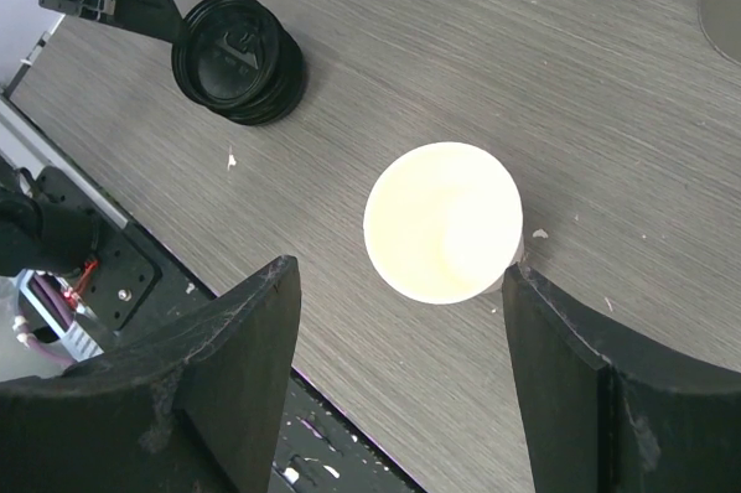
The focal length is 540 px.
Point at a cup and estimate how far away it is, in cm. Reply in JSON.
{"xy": [445, 222], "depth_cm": 34.1}
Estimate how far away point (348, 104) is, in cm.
45.6
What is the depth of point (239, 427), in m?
0.097
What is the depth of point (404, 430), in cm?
38.0
